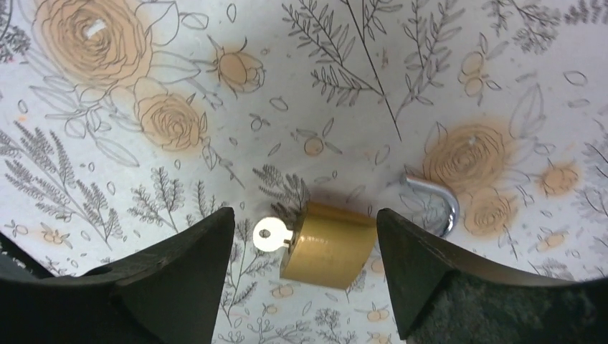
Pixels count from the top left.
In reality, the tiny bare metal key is 19 mm wide.
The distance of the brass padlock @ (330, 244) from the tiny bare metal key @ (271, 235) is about 31 mm.
